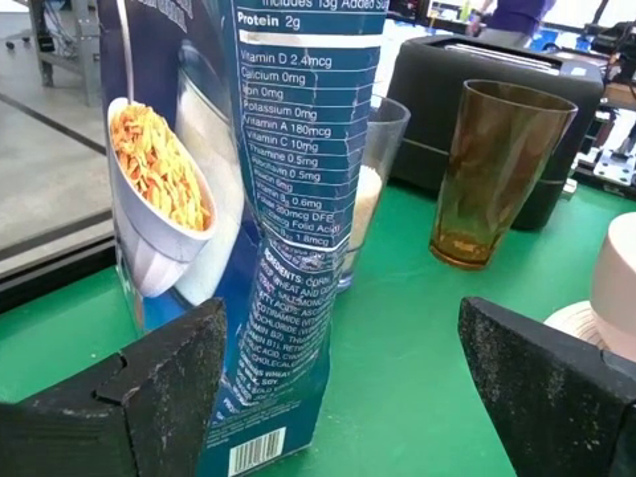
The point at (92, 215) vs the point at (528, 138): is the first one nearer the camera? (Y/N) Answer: N
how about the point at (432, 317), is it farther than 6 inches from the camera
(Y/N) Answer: Y
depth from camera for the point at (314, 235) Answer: 5 inches
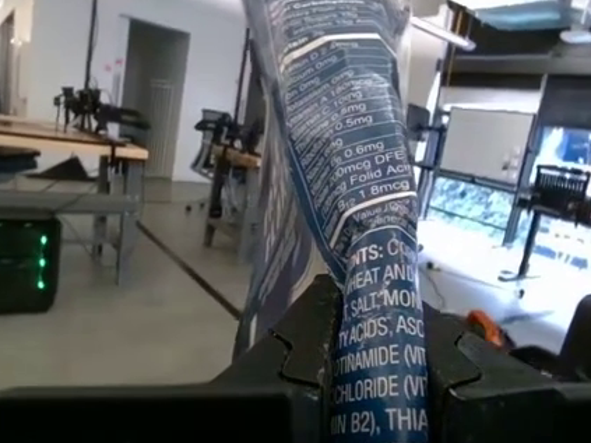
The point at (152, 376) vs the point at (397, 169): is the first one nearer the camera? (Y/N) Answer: N
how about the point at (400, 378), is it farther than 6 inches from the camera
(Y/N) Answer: N
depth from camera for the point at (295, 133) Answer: 4 inches
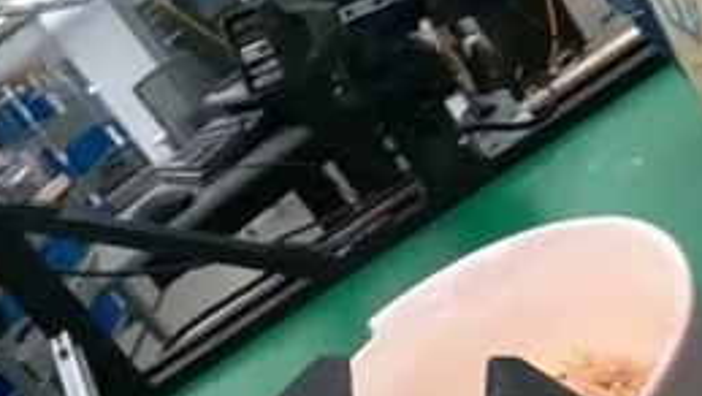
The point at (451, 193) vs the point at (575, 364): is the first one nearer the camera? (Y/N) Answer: N
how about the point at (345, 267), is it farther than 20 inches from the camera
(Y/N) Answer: Y
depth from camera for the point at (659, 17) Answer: 21 inches
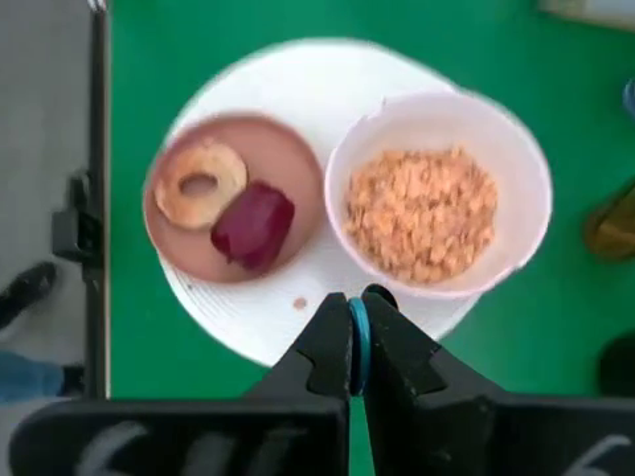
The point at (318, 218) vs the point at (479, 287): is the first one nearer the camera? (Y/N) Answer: N
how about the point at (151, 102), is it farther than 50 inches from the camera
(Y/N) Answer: N
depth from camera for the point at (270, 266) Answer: 16 inches
